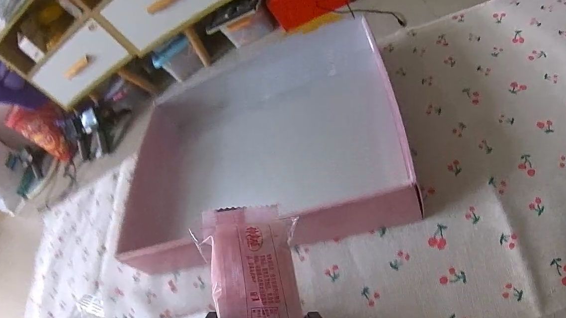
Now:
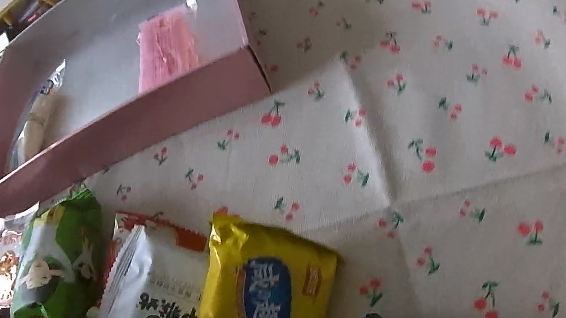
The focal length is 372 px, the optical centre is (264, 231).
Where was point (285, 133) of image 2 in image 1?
[451, 255]
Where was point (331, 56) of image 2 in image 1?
[480, 181]
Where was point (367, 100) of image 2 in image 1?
[516, 224]
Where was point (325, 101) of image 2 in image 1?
[482, 225]
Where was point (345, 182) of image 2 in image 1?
[504, 298]
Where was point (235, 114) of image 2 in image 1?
[403, 236]
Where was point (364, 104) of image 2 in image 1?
[514, 227]
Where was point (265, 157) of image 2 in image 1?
[436, 278]
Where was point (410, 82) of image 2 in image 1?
[547, 204]
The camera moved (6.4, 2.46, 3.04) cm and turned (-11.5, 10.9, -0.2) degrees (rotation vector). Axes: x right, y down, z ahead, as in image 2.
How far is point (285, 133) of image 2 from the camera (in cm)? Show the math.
In image 1: (451, 255)
Lens distortion: too large to triangulate
Estimated depth ≈ 20.0 cm
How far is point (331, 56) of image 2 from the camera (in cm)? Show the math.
In image 1: (480, 181)
Lens distortion: too large to triangulate
Estimated depth ≈ 20.4 cm
